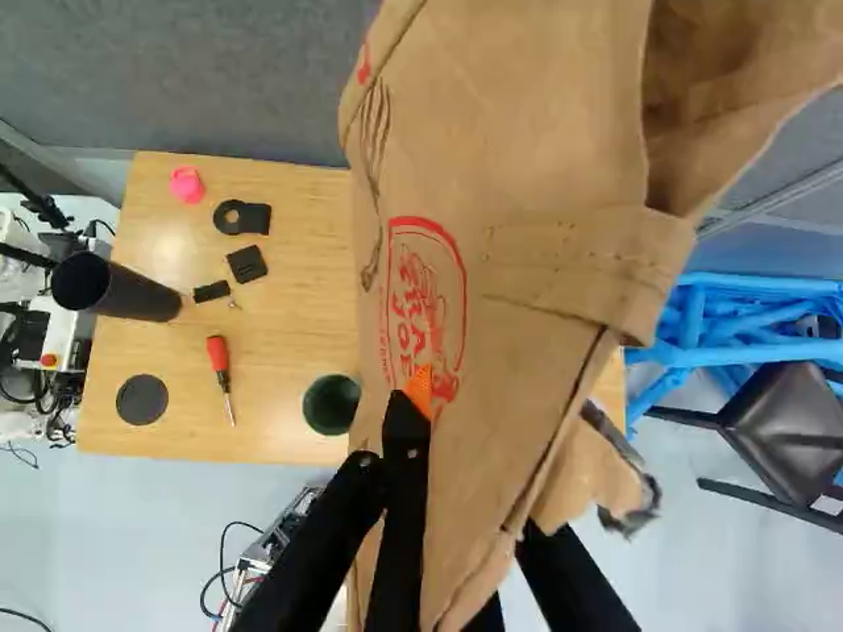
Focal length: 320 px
**the black disc at (141, 398) how wide
[centimeters]**
9.6

**I need to know which is nearer the camera, the black disc at (141, 398) or the tall black cup at (92, 283).**
tall black cup

